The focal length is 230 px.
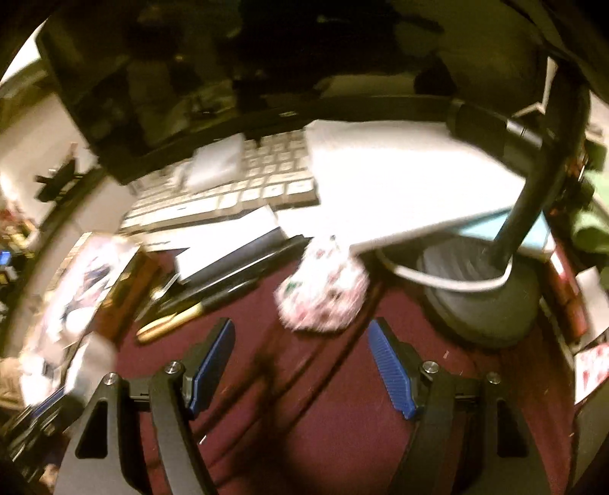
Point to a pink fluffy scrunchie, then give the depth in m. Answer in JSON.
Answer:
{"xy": [324, 293], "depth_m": 0.131}

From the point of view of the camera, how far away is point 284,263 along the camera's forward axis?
18.8 centimetres

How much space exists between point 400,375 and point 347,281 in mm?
66

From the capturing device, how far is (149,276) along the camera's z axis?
0.702ft

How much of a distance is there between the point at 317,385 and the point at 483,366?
0.104 meters

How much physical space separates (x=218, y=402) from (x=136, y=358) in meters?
0.098

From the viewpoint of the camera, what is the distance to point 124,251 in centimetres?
23.1

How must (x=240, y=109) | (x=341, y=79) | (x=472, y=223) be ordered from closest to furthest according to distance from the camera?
(x=472, y=223), (x=341, y=79), (x=240, y=109)

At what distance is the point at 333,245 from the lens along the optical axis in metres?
0.138

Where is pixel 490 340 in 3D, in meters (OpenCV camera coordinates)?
(0.106, 0.046, 0.095)

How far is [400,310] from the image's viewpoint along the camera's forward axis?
14.1cm

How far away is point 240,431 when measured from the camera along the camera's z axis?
11.0 cm

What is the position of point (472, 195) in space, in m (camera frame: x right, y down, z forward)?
(0.122, -0.046, 0.131)

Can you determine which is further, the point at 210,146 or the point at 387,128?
the point at 210,146

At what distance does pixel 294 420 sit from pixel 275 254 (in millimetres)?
120

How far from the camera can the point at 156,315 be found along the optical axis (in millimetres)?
172

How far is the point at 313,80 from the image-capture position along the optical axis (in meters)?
0.201

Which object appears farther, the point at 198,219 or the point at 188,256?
the point at 198,219
